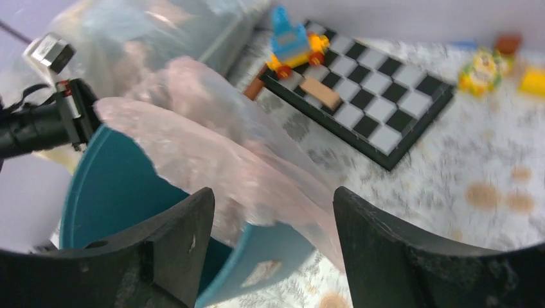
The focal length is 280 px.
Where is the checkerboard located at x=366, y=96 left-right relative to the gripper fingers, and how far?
The off-center distance of the checkerboard located at x=366, y=96 from the gripper centerline is 15 cm to the right.
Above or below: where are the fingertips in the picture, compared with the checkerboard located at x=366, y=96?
The fingertips appear below the checkerboard located at x=366, y=96 in the picture.
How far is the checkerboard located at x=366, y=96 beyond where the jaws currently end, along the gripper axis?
For the fingertips to be even with the checkerboard located at x=366, y=96, the arm must advance 29 cm.
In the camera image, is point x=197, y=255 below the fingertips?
Yes.
